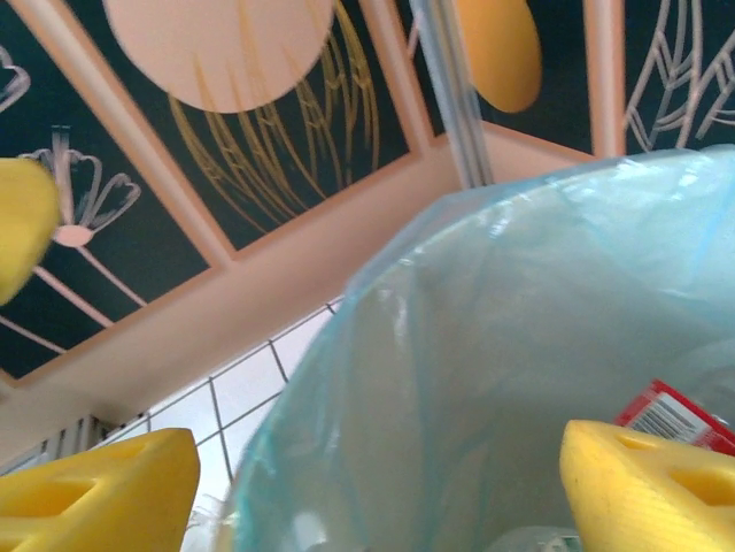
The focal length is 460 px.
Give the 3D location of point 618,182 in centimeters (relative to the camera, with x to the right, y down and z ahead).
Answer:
(10.4, -4.1, 18.6)

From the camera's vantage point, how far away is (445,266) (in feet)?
0.642

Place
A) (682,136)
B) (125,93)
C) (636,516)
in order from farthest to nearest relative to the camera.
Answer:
1. (125,93)
2. (682,136)
3. (636,516)

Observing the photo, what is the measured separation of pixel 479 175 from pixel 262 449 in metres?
0.681

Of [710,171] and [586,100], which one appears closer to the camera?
[710,171]

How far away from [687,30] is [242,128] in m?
0.479

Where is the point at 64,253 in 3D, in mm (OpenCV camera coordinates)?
(-388, -35, 577)

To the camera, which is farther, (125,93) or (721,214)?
(125,93)

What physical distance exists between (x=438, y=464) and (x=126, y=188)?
0.537 meters

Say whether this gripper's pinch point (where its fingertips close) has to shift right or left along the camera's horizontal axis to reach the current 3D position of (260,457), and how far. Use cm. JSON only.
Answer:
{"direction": "left", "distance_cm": 3.8}

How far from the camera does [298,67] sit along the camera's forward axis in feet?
1.921

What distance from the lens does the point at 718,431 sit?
0.149 metres

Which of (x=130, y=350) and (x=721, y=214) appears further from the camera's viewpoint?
(x=130, y=350)

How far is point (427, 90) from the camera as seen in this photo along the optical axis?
2.192 feet

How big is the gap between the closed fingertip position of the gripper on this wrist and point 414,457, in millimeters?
110

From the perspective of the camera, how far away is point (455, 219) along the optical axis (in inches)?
7.96

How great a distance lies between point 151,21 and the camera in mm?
502

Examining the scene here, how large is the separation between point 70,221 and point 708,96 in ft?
2.239

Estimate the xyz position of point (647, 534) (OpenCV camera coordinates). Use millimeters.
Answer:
(41, 37, 66)

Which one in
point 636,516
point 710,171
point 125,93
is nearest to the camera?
point 636,516

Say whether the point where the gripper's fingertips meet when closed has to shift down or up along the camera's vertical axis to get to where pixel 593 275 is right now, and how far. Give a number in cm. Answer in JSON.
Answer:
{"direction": "up", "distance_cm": 3.7}

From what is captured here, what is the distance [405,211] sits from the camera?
29.65 inches

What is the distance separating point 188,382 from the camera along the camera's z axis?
733 mm

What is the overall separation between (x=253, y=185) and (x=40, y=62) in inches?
10.40

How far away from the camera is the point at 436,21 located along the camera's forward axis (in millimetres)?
607

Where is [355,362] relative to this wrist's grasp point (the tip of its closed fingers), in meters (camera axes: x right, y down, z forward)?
(-0.007, -0.002, 0.088)

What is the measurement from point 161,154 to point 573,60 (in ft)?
1.610
